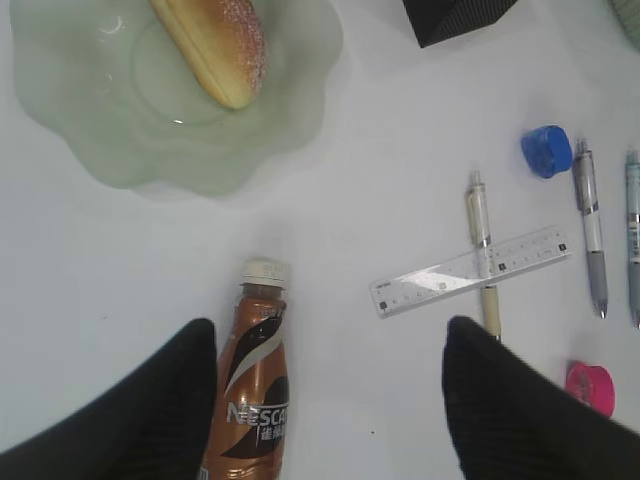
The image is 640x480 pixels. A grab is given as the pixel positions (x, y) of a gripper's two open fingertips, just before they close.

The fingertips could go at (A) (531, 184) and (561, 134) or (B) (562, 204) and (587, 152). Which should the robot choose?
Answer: A

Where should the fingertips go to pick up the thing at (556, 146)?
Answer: [[516, 137], [561, 176]]

